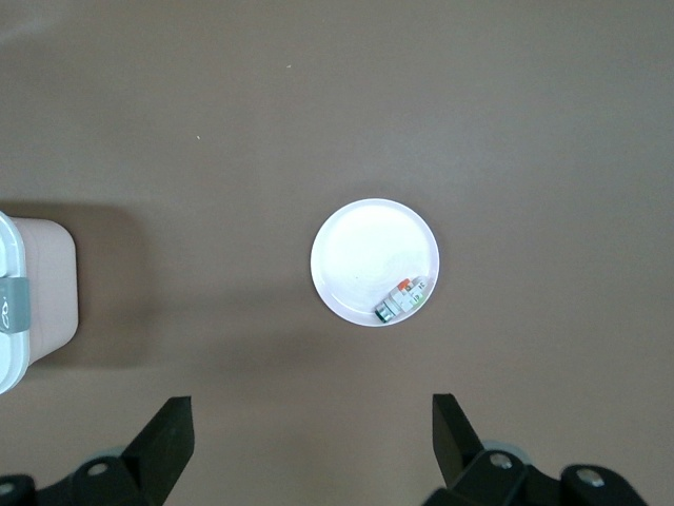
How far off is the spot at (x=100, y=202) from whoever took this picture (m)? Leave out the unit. 0.616
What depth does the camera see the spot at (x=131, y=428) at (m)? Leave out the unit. 0.646
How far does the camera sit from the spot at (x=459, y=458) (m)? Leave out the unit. 0.115
